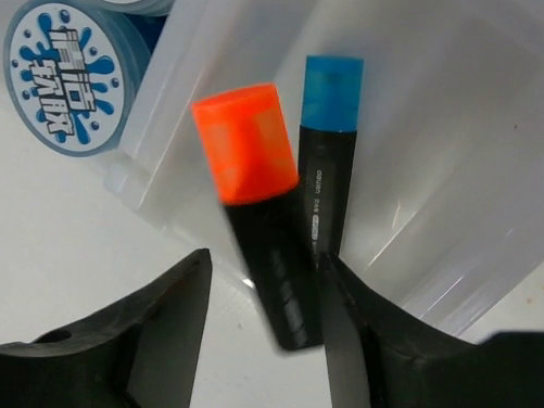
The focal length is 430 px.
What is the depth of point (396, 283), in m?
0.23
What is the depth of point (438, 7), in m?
0.18
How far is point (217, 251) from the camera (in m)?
0.26
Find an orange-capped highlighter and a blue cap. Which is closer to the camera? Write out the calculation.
Orange-capped highlighter: at (240, 123), depth: about 12.8 cm
Blue cap: at (333, 78), depth: about 18.3 cm
Compare the depths: 12.8 < 18.3
Closer: orange-capped highlighter
